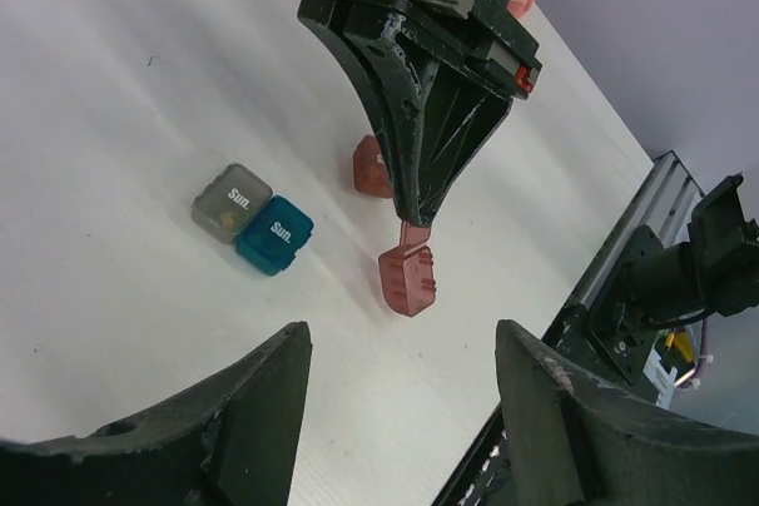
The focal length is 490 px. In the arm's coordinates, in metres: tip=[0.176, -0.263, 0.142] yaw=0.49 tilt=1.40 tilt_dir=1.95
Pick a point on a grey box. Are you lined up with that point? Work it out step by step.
Grey box: pixel (238, 193)
Where the gripper would land if lowered straight down: (265, 410)
Gap right in the image ≈ -0.037 m
Gap up in the image ≈ 0.105 m
Image right, in the arm's axes = (cos(yaw), sin(yaw)) = (cos(0.49), sin(0.49)) = (0.882, 0.471)
Image up, in the arm's axes = (-sin(yaw), cos(yaw)) = (-0.471, 0.882)
Move = gap right · image right + gap up · image up = -0.037 · (0.882, 0.471) + 0.105 · (-0.471, 0.882) = (-0.082, 0.075) m
New position = tip + move = (0.176, -0.263) + (-0.082, 0.075) = (0.094, -0.188) m
Length of the move = √((-0.082)² + 0.075²) = 0.111 m
Lined up (within 0.02 m)? 0.111 ≥ 0.02, so no
